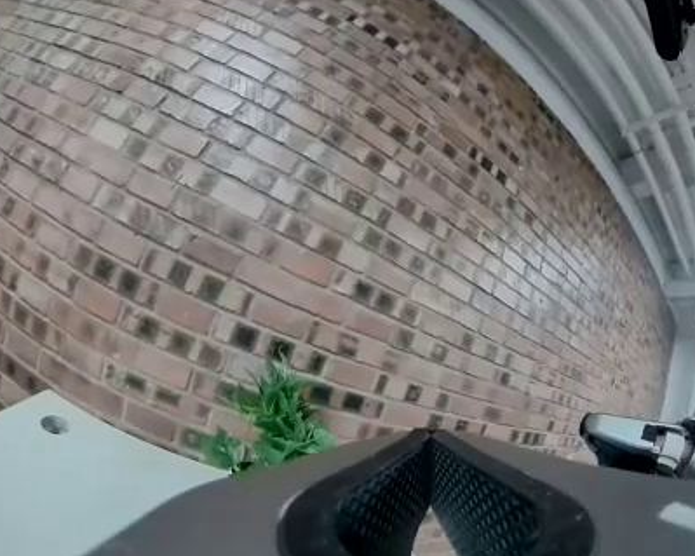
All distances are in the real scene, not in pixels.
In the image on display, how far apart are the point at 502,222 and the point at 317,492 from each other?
86.2 centimetres

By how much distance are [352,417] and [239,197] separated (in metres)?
0.538

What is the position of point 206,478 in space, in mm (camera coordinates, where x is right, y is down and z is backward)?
(-308, 381, -440)

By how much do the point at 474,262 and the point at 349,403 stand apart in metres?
0.508

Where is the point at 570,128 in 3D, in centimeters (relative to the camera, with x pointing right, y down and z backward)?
(102.3, -79.3, -91.0)

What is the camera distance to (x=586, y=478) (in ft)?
0.139

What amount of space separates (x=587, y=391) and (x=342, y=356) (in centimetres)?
116.1

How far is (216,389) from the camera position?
511 millimetres

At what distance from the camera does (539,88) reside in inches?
34.40

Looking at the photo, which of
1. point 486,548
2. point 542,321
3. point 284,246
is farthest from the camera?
point 542,321

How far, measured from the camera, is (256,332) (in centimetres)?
54.2

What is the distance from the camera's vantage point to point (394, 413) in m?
0.590

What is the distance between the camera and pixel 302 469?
76 millimetres

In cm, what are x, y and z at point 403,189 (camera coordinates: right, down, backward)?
(13.4, -22.9, -65.1)

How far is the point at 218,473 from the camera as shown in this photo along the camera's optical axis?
469mm

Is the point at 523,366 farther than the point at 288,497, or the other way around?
the point at 523,366

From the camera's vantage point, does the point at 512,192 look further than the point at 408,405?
Yes

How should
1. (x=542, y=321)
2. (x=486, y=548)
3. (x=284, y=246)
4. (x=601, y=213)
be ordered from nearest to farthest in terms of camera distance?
(x=486, y=548) < (x=284, y=246) < (x=542, y=321) < (x=601, y=213)

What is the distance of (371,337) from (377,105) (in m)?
0.603

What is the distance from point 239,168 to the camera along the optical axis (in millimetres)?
563

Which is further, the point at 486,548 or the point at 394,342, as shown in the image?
the point at 394,342

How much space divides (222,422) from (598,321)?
1468 mm

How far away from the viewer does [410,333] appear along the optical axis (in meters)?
0.619
